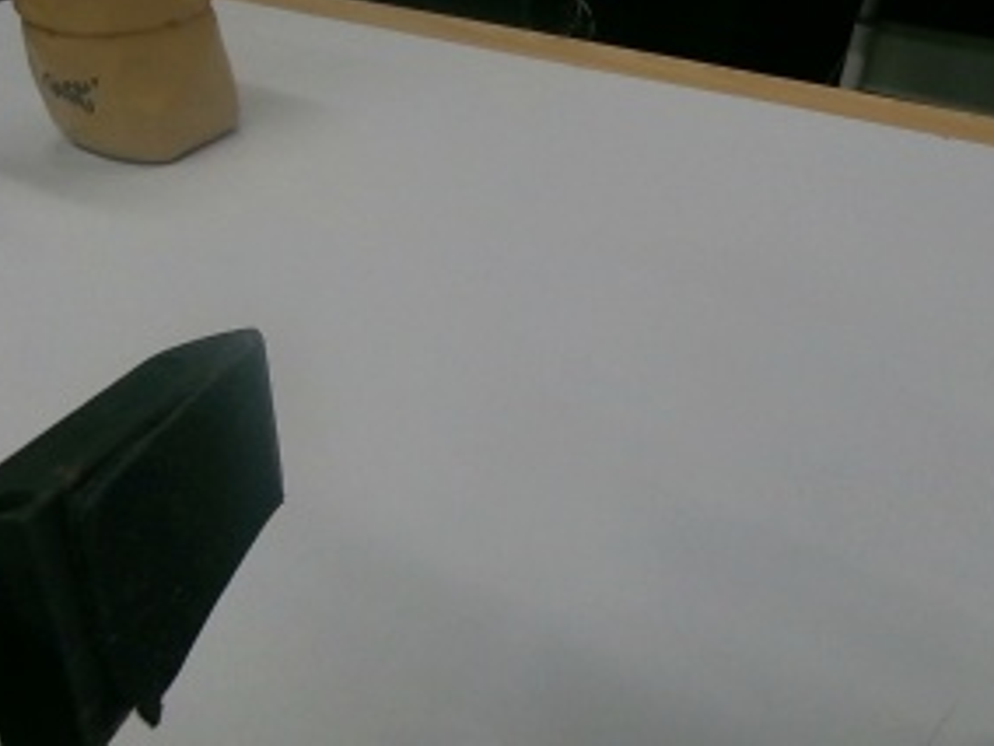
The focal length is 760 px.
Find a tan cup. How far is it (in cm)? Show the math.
Pixel: (127, 54)
Opposite edges: (32, 75), (214, 23)
Size in pixels = √((214 - 32)² + (75 - 23)²) = 189 px
Physical size ≈ 7.8 cm
Distance = focal length · physical size / size in pixels = 760 · 7.8 / 189 = 31.4 cm
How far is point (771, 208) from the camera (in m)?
0.314
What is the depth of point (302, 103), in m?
0.388
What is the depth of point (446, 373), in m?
0.234
